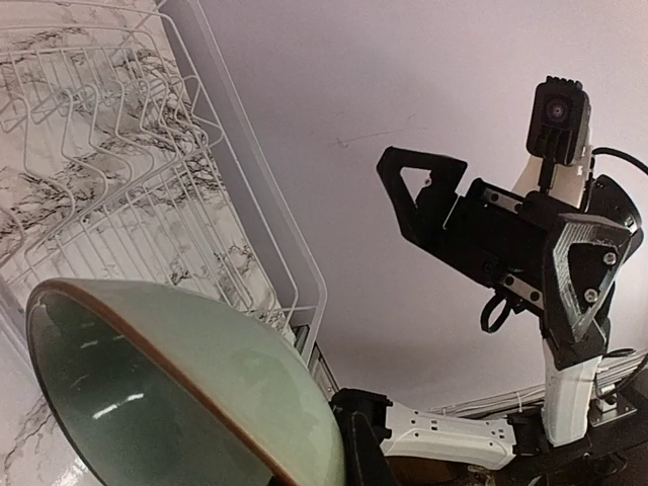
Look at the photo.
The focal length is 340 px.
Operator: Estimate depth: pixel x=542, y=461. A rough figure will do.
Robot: ~33 cm
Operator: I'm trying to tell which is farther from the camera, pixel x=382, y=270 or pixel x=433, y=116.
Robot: pixel x=382, y=270
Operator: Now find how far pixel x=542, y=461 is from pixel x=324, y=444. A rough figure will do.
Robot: ~45 cm
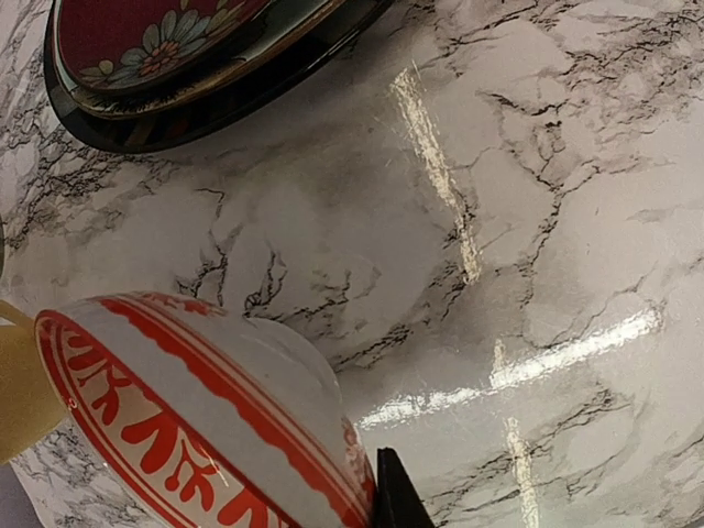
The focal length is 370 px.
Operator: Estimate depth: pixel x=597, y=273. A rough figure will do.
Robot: ~12 cm
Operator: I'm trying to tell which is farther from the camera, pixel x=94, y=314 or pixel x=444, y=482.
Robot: pixel x=444, y=482
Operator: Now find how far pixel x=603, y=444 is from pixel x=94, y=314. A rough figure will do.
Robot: ~19 cm
